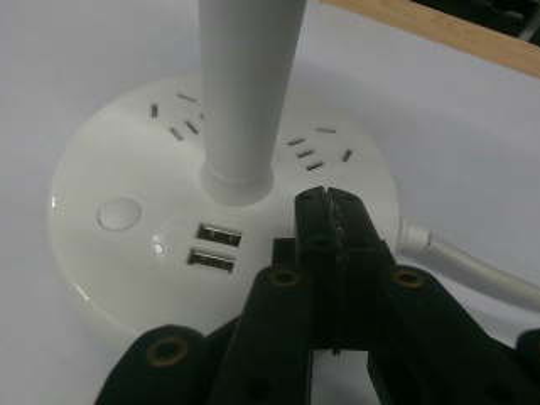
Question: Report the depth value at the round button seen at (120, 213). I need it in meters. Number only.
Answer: 0.114

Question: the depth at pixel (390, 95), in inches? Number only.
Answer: 8.4

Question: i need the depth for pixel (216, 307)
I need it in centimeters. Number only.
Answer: 10.2

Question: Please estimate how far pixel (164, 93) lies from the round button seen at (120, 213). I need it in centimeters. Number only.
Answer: 5.5

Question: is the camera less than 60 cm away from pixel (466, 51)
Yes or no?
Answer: yes

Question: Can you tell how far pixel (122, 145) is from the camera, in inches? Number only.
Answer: 5.0

